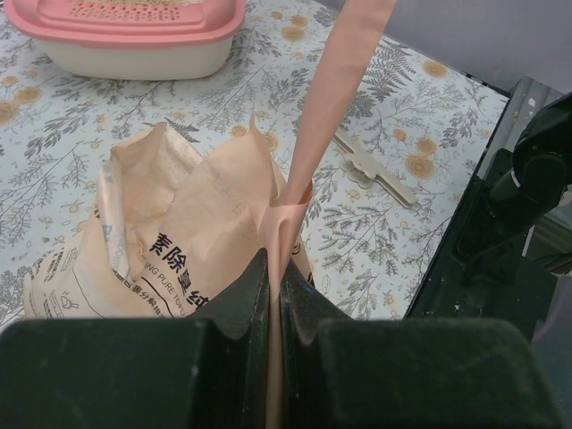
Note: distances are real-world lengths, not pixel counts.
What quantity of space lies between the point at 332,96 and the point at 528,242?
0.436 metres

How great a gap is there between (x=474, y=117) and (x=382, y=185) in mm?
217

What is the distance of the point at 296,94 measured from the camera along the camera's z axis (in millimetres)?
499

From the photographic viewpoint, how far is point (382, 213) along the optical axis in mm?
416

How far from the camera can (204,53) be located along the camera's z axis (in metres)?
0.436

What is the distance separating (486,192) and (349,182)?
173 millimetres

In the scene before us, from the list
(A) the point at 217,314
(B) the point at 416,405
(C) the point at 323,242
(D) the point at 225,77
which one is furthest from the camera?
(D) the point at 225,77

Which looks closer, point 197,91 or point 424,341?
point 424,341

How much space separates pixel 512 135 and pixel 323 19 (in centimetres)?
35.9

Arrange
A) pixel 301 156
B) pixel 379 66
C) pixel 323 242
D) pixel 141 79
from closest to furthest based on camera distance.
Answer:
pixel 301 156 < pixel 323 242 < pixel 141 79 < pixel 379 66

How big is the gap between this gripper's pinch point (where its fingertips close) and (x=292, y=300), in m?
0.061

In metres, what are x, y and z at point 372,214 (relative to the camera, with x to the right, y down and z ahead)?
(0.110, -0.003, 0.413)

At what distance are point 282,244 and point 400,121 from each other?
0.443m

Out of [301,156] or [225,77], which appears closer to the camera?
[301,156]

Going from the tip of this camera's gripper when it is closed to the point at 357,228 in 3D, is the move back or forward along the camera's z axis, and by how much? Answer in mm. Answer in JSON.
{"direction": "forward", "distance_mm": 253}

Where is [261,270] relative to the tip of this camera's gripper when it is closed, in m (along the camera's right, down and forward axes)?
(-0.004, -0.001, -0.033)

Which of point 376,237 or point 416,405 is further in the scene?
point 376,237

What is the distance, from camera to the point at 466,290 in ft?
1.252

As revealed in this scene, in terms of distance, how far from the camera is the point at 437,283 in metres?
0.382

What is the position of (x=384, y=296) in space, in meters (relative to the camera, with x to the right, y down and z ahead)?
(0.110, 0.082, 0.365)

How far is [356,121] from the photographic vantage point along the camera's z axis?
0.486m

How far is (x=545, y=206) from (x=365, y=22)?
0.374 m

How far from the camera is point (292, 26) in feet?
1.903

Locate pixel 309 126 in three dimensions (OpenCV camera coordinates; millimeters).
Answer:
(9, -28, 107)

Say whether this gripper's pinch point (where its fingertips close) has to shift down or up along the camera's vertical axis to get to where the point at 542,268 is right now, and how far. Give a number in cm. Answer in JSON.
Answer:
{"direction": "down", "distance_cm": 4.1}

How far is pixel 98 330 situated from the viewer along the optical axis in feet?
0.107

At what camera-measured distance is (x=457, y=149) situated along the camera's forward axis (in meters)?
0.483
